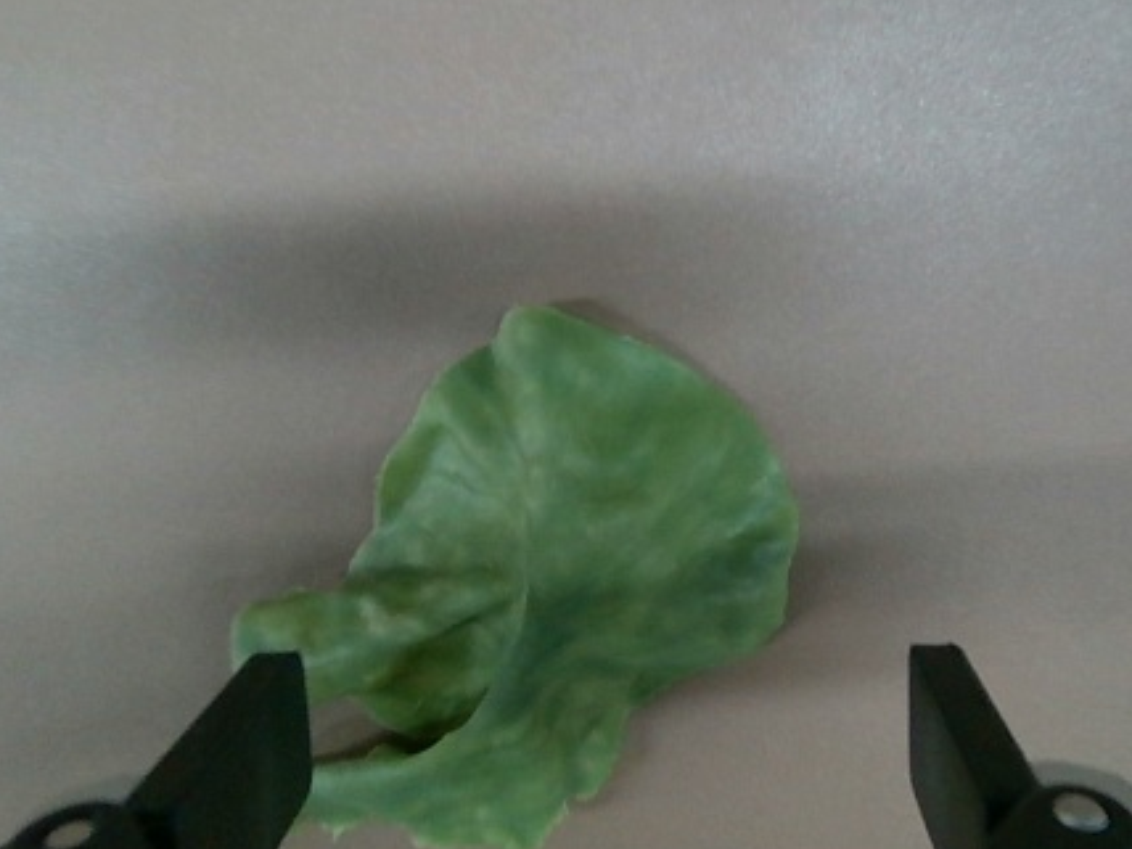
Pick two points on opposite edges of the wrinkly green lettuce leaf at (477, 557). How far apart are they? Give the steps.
True span ≈ 7.5 cm
Edge pixels: (388, 460), (625, 719)
Apparent span = sqrt((625 - 388)^2 + (719 - 460)^2) = 351 px
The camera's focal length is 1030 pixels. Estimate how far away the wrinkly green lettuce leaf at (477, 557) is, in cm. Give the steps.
Depth = focal length * true span / apparent span = 1030 * 7.5 / 351 = 22.0 cm
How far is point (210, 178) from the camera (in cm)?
21.3
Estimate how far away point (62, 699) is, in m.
0.23
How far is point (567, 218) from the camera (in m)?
0.21
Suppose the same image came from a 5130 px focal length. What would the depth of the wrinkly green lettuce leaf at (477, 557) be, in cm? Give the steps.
Depth = focal length * true span / apparent span = 5130 * 7.5 / 351 = 109.6 cm
